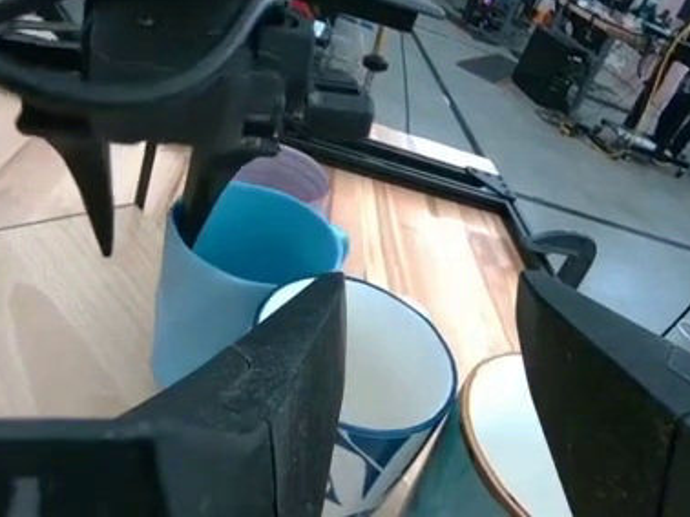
In this wrist-camera shot, is the blue mug at (x=271, y=243) to the right or the left of the white blue-rimmed mug at (x=400, y=364)? Answer: Left.
Starting at the white blue-rimmed mug at (x=400, y=364) in the picture, would you move down or up to reach the blue mug at (x=271, y=243)? Answer: Up.
Would 0.2 metres of travel straight ahead put the fingertips further forward than the white blue-rimmed mug at (x=400, y=364)? Answer yes or no. Answer: Yes.
